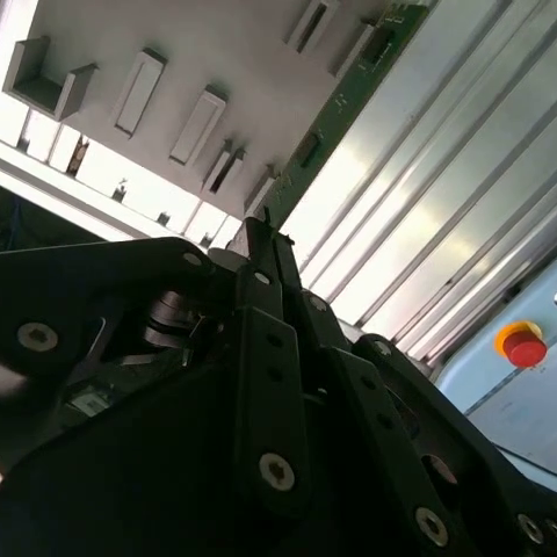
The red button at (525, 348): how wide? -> 3.0 centimeters
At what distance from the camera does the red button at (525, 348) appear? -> Around 36.0 centimeters.
